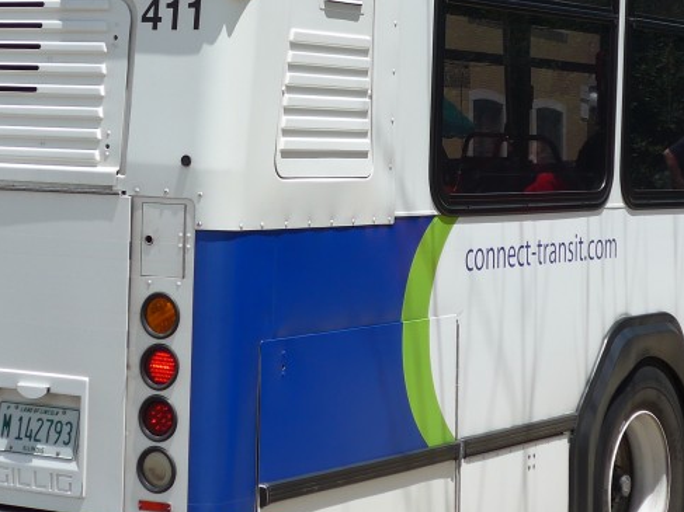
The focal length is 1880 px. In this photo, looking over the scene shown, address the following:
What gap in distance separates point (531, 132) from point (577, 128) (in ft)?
1.14

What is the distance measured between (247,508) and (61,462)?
595mm

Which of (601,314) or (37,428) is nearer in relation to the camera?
(37,428)

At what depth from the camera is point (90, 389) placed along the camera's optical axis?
553 centimetres

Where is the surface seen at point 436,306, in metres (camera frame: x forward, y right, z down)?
(6.18, 0.31, 0.17)

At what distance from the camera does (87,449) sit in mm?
5516

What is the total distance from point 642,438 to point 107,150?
10.1 ft

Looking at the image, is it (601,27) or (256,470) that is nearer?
(256,470)

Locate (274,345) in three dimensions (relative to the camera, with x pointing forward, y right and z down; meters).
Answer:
(5.48, -0.20, 0.26)

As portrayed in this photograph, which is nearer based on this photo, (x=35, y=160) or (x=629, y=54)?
(x=35, y=160)

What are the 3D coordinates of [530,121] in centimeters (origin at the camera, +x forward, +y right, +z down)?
(674, 68, -48)

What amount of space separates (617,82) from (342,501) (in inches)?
92.5

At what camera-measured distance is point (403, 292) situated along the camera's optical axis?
6.03 m

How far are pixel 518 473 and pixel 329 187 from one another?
1511 millimetres

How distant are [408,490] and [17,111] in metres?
1.72

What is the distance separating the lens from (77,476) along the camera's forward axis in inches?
217

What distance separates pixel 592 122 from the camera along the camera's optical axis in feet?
23.4

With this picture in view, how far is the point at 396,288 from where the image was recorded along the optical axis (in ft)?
19.7

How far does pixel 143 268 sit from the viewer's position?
544 centimetres

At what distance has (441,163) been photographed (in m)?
6.24

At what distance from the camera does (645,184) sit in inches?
298
